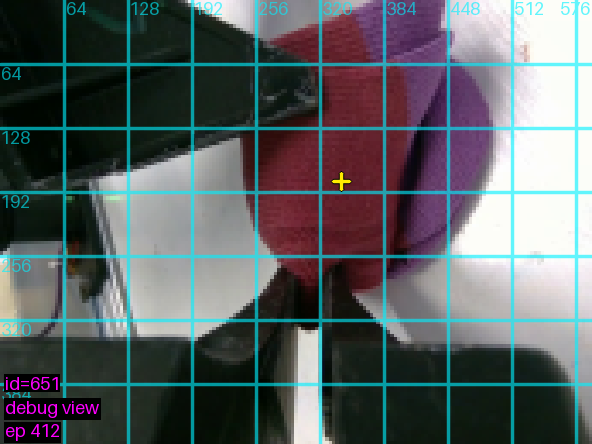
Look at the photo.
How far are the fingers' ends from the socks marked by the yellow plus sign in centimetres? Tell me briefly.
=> The gap is 4.4 centimetres.
